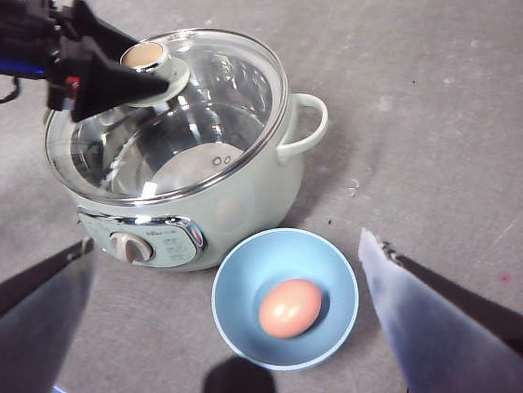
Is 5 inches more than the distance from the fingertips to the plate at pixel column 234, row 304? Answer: Nope.
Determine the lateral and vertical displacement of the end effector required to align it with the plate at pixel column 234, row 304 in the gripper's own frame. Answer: Right 0.1 inches; down 7.0 inches.
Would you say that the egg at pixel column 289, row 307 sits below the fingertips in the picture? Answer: Yep.
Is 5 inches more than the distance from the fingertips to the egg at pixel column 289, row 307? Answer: Nope.
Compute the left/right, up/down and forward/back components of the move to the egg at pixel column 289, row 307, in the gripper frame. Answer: Right 1.9 inches; down 6.5 inches; forward 6.8 inches.
